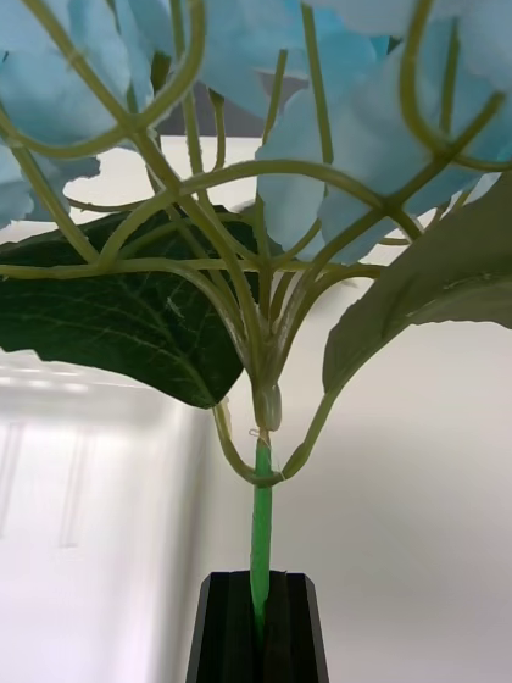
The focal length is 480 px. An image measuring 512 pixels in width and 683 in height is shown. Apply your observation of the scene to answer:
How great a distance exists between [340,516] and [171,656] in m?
0.14

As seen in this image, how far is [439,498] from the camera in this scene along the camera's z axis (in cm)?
30.5

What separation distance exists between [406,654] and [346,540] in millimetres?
74

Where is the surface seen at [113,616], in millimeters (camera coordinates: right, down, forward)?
(-89, 172, 294)

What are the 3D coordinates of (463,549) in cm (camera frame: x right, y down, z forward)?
(13.1, 13.2, 29.7)

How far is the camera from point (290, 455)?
0.31 m

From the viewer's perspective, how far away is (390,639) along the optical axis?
0.29 meters

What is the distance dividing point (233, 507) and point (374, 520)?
92 mm

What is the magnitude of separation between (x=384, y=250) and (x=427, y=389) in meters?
0.10

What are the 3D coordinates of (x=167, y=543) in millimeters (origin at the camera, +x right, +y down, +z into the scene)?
(-56, 129, 303)

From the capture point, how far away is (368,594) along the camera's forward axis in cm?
29.4

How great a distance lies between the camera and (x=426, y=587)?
0.29 m

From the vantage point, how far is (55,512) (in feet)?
1.02

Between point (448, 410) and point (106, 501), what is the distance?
0.768ft

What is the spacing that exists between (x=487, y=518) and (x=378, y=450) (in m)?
0.08

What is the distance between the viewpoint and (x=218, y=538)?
1.006ft

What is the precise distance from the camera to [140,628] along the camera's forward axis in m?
0.29

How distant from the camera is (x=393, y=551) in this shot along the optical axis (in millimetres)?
299
